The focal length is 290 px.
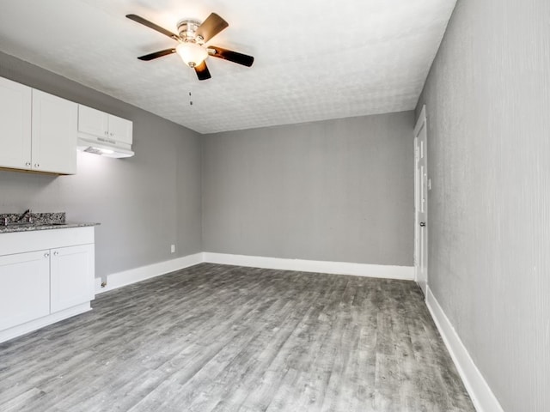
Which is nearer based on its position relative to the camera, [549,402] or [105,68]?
[549,402]

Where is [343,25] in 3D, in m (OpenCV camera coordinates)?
(0.56, -1.50, 2.39)

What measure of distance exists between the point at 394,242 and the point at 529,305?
11.7ft

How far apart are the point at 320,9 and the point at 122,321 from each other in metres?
3.28

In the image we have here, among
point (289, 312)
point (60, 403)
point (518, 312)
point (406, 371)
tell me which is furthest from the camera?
point (289, 312)

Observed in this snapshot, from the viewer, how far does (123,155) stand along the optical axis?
386 centimetres

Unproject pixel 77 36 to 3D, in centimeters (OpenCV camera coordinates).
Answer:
(-175, -150, 256)

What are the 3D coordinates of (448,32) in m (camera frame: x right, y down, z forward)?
(1.40, -1.41, 2.34)

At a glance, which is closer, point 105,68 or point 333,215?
point 105,68

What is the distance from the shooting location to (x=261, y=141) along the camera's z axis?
5.44m

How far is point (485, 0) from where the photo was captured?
154 centimetres

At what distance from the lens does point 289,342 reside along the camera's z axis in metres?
2.40

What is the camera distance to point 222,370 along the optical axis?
2.00 metres

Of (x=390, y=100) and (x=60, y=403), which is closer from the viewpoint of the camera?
(x=60, y=403)

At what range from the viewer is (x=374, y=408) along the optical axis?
1.61m

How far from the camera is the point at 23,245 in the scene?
2.55m

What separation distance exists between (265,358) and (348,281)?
2.53 m

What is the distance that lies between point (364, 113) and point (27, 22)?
164 inches

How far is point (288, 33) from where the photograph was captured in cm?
252

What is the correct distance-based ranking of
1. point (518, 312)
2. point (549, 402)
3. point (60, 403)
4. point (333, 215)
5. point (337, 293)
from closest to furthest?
point (549, 402)
point (518, 312)
point (60, 403)
point (337, 293)
point (333, 215)

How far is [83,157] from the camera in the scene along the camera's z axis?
11.8ft

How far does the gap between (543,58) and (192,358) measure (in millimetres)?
2539

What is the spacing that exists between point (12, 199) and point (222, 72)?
252 centimetres
